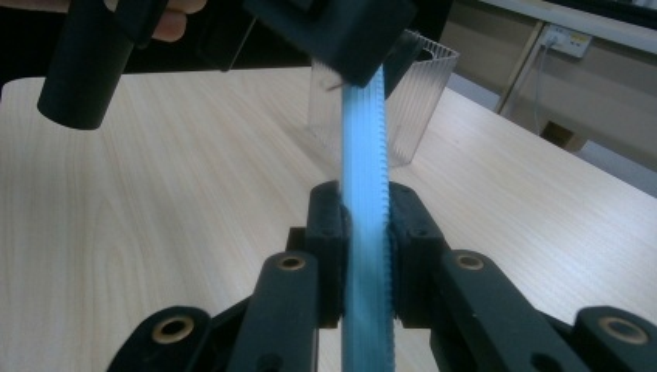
Distance of the light blue toothbrush handle at <364, 155> relative to the wooden table at <155, 192>? ~0.223 meters
Is the light blue toothbrush handle at <364, 155> farther from the camera than pixel <512, 107>, or is it the other way around? pixel <512, 107>
Is the wooden table at <155, 192> located more distant from the camera compared to pixel <59, 70>? yes
Please compute the straight-line distance between pixel <369, 253> and pixel <247, 19>. ~0.122 meters
Which has the larger distance to the camera, pixel <411, 341> or pixel <369, 253>? pixel <411, 341>
If I drew a straight line from pixel <574, 107> to pixel <31, 121>, how long would it be? ~1.797 meters
